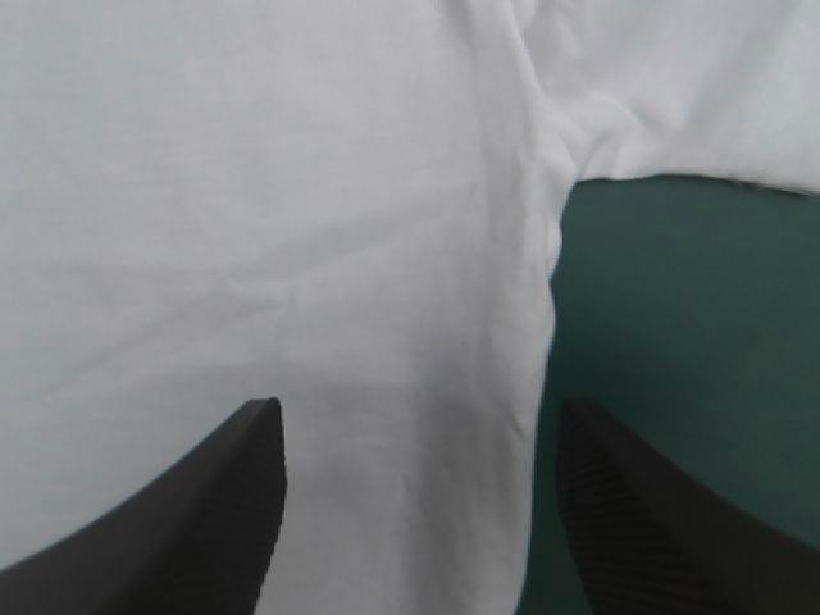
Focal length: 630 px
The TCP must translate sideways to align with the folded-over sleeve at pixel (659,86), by 0.059m to the right.
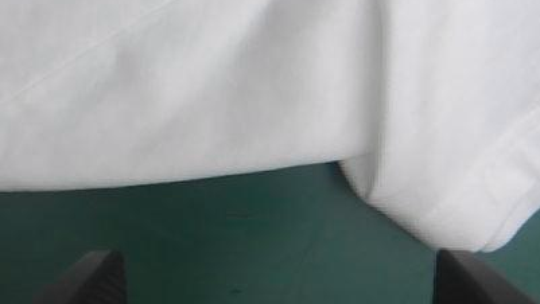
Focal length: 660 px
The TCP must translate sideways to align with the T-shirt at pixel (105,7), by 0.053m to the left.
